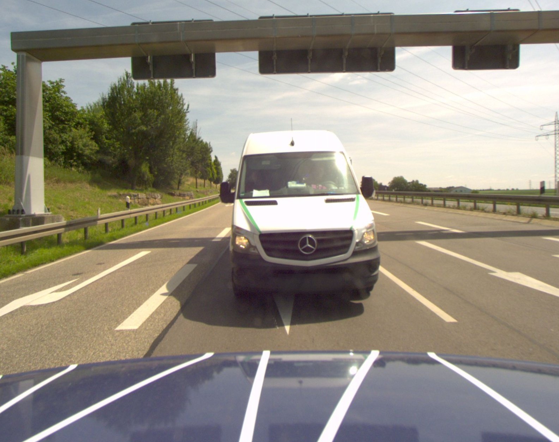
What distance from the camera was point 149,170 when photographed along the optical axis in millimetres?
25166

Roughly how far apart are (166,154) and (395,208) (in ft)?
51.7

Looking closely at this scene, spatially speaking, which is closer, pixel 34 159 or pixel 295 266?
pixel 295 266

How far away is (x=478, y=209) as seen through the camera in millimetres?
15685

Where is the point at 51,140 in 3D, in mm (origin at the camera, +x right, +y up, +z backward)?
(-11940, 4186, -15964)

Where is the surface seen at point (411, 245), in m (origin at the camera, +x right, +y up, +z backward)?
(3.46, -0.60, -8.76)

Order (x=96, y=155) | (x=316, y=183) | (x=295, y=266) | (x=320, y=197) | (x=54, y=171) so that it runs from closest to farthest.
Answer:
1. (x=295, y=266)
2. (x=320, y=197)
3. (x=316, y=183)
4. (x=54, y=171)
5. (x=96, y=155)

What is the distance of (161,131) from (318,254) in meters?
20.7

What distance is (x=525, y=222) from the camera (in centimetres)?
1170

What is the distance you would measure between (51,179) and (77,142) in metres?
3.66

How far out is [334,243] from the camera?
372 centimetres

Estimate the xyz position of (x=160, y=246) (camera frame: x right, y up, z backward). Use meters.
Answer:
(-3.58, -0.74, -9.64)

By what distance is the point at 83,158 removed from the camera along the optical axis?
727 inches

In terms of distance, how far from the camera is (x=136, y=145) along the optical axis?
20.7 m

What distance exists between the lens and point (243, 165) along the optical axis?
16.5 feet

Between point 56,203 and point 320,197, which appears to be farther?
point 56,203

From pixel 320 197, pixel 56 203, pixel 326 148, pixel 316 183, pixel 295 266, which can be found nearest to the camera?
pixel 295 266

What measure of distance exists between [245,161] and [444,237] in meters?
7.24

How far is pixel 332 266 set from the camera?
3.80 meters

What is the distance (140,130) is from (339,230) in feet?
60.4

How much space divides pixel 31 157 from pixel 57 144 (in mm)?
8527

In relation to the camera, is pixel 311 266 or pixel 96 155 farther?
pixel 96 155

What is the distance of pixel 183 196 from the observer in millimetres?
30927
